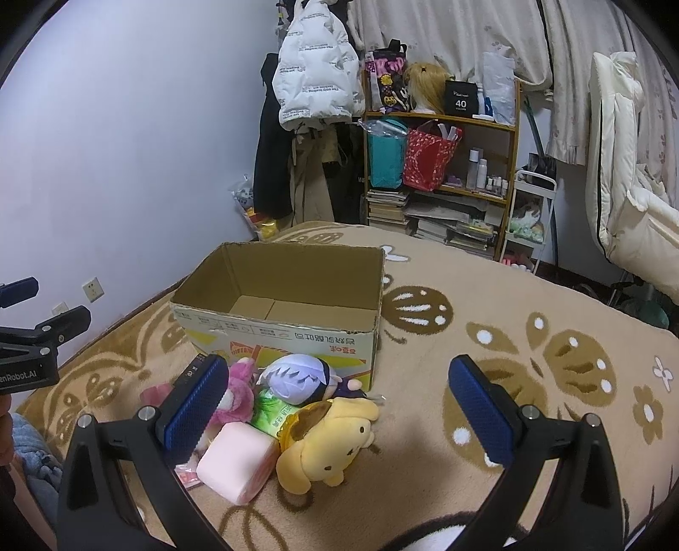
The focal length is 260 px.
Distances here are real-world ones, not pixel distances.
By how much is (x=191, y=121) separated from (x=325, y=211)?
827 mm

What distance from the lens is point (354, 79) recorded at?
0.846 metres

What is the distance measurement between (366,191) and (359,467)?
120.0cm

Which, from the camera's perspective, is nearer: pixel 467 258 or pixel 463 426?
pixel 463 426

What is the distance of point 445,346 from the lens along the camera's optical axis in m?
0.338

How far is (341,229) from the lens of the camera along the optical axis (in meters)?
0.691

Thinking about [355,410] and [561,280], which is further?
[561,280]

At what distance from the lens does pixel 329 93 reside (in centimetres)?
79.2

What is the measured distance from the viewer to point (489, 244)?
1.096 metres

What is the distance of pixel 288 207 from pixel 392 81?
794 millimetres

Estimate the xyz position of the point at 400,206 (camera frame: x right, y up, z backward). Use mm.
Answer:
(290, 358, -1186)

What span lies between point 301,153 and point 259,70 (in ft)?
2.061

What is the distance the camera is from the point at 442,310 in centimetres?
39.6

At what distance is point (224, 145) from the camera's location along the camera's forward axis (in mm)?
1104

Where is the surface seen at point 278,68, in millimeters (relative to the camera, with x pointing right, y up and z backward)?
(-239, 833, -751)

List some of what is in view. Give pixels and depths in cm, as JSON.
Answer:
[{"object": "black shelf box", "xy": [461, 102], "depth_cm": 81.2}]

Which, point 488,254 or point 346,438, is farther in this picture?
point 488,254

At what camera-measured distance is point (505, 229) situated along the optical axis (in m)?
0.971
